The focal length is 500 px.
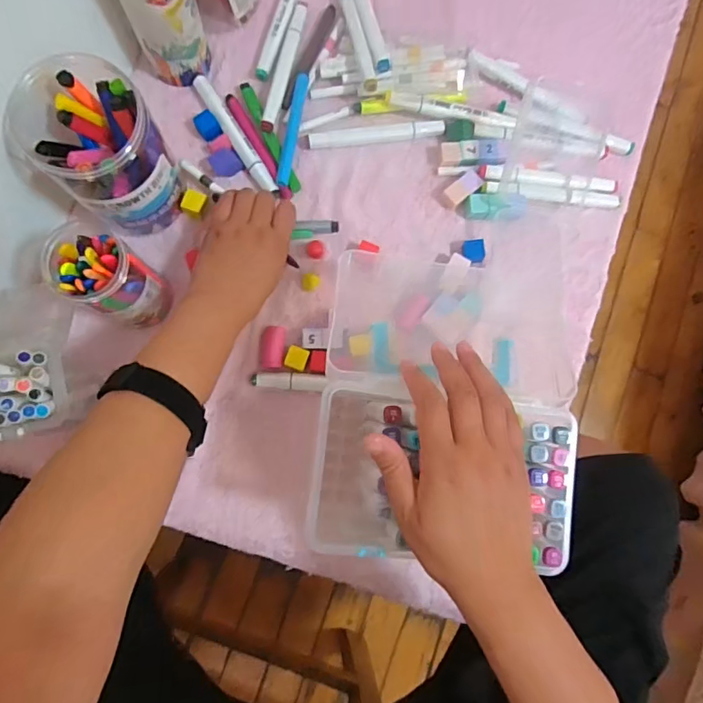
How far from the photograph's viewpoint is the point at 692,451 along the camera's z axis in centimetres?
95.5

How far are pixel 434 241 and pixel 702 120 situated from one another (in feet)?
3.414

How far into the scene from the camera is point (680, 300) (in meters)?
1.051

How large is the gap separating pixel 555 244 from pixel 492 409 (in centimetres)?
27.8

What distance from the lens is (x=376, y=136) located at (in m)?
0.534

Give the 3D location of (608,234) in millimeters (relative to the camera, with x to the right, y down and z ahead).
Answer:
(275, -125, 531)

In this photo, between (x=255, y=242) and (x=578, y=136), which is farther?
(x=578, y=136)

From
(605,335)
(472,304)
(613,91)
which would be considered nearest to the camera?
(472,304)

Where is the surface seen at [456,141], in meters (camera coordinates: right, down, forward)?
(0.110, -0.220, 0.519)

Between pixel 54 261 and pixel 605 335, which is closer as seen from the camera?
pixel 54 261

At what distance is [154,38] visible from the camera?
459mm

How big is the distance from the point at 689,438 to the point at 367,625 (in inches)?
28.29

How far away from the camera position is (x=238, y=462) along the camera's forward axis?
1.602ft

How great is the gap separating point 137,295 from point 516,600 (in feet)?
1.189

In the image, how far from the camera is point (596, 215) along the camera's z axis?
20.86 inches

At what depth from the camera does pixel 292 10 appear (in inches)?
21.00

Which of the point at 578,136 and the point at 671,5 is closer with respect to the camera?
the point at 578,136

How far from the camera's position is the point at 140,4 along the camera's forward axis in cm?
42.0

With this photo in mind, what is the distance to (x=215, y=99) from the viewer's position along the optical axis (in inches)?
20.36

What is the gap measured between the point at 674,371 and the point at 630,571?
2.359 feet

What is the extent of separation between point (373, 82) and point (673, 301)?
0.881 metres

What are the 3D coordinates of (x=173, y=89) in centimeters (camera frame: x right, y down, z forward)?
(-18.7, -27.6, 52.2)

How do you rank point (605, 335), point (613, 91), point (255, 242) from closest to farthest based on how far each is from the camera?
point (255, 242) → point (613, 91) → point (605, 335)
